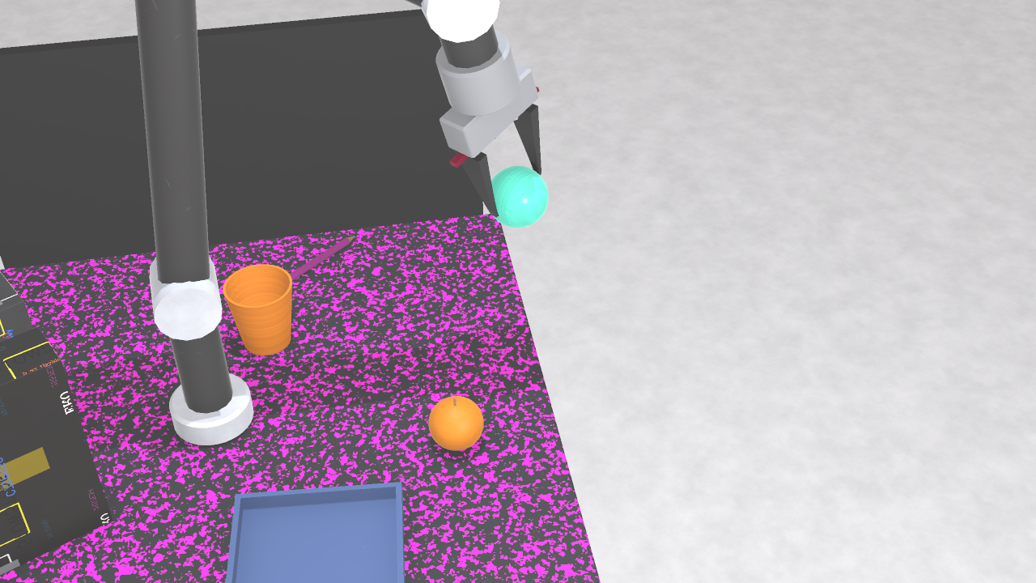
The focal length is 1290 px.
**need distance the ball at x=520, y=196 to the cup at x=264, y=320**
around 1.2 feet

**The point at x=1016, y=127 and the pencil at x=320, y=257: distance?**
around 7.1 feet

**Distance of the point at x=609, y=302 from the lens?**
around 8.9 feet

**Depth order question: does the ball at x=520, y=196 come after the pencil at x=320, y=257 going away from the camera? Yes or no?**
no

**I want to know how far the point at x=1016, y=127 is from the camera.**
around 10.5 feet

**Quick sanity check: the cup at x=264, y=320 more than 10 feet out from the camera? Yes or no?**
no

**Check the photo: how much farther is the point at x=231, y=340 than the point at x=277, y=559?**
around 0.9 feet

